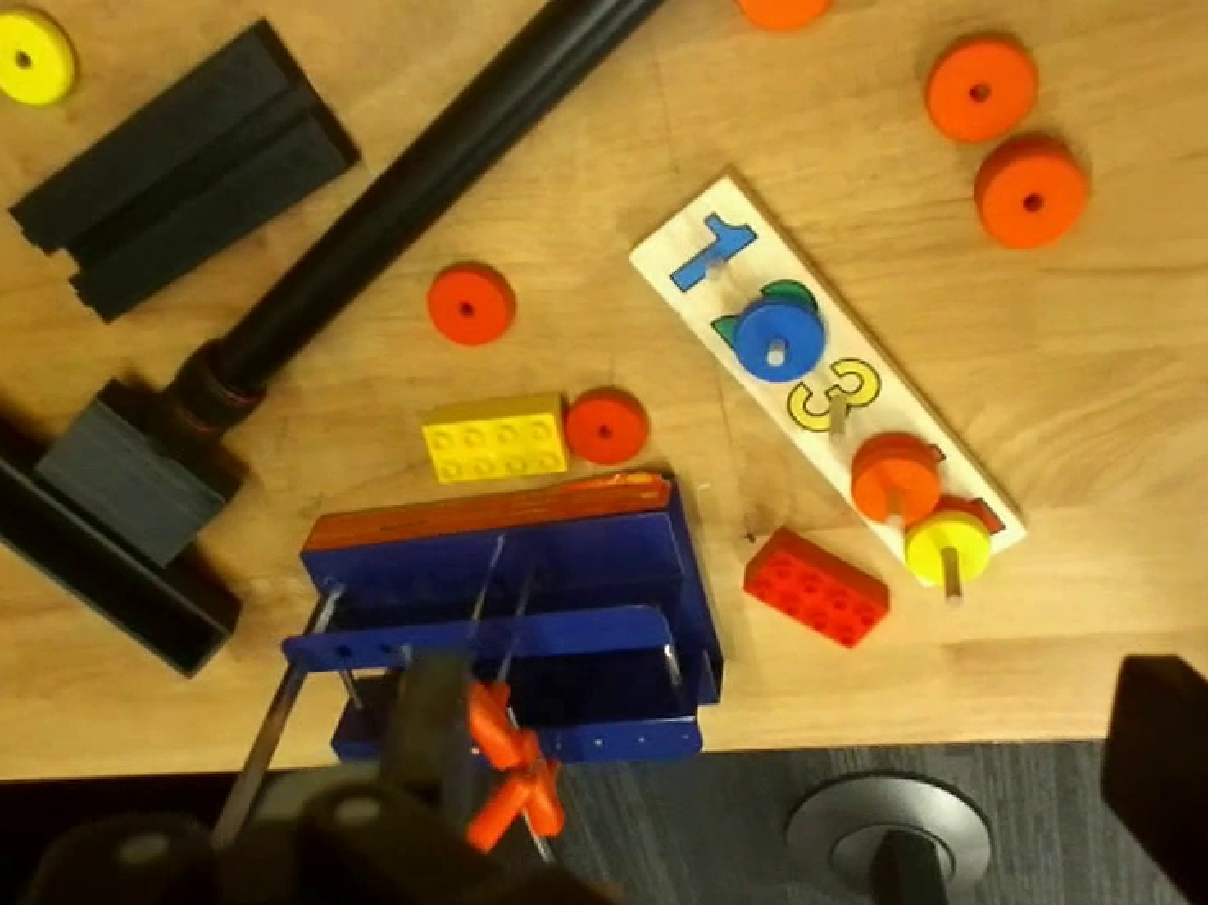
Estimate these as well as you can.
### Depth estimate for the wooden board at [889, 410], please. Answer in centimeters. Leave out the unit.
52.0

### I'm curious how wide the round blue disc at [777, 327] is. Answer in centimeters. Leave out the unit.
3.8

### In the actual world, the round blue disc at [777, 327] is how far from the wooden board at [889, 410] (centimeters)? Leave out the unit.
6.6

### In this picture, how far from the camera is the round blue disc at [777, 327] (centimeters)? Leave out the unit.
49.5

